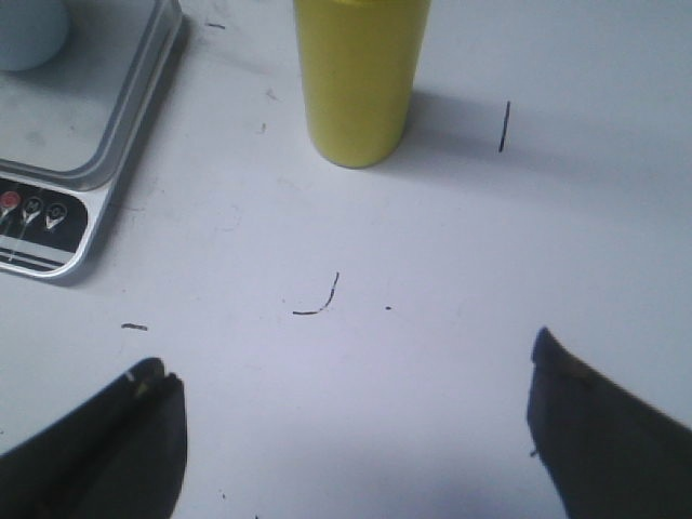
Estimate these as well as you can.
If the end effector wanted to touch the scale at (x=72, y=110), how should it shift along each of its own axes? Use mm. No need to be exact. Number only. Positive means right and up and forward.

[-161, 36, 220]

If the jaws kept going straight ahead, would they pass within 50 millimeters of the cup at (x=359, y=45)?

No.

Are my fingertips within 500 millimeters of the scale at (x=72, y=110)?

Yes.

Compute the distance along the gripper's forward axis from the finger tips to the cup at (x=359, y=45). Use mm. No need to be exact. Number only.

139

